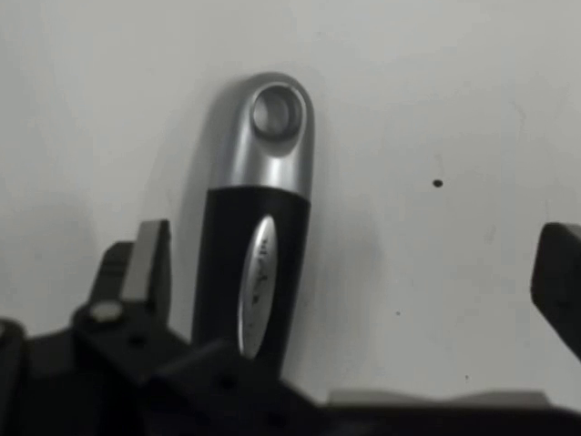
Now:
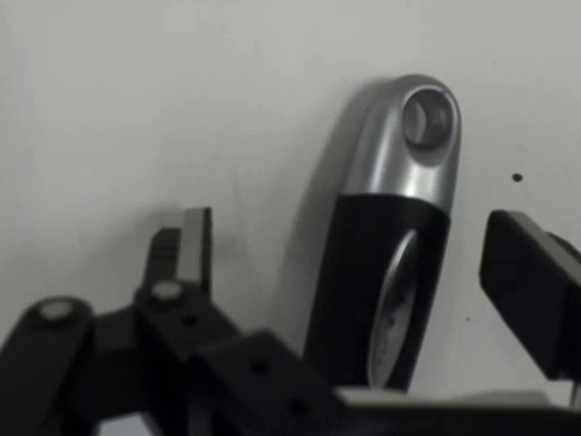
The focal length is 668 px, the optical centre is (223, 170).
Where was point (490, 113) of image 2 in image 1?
[406, 126]
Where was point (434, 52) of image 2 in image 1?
[348, 73]
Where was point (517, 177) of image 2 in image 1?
[438, 183]
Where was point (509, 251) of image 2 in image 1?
on the gripper
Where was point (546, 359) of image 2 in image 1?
on the gripper
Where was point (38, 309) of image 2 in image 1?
on the gripper
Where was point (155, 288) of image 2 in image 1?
on the gripper
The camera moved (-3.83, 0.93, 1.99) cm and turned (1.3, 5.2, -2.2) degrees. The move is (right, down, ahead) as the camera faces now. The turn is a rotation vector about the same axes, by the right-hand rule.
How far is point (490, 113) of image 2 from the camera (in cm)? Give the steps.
Same point in image 1: (406, 126)
Lens distortion: small
With the camera's turn undone = (406, 126) rotated by (-1.3, -5.2, 2.2) degrees = (343, 148)
Parallax in x = 343 - 490 = -147 px
Pixels from centre = 343 - 223 = 120 px
Depth = (focal length × move right - pixels from centre × move ahead) / parallax = (668 × (-3.83) - 120 × 1.99) / (-147) = (-2558.44 - 238.8) / (-147) = -2797.24 / (-147) = 19.0 cm
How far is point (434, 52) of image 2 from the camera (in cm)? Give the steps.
Same point in image 1: (348, 73)
Lens distortion: small
With the camera's turn undone = (348, 73) rotated by (-1.3, -5.2, 2.2) degrees = (289, 93)
Parallax in x = 289 - 434 = -145 px
Pixels from centre = 289 - 223 = 66 px
Depth = (focal length × move right - pixels from centre × move ahead) / parallax = (668 × (-3.83) - 66 × 1.99) / (-145) = (-2558.44 - 131.34) / (-145) = -2689.78 / (-145) = 18.6 cm
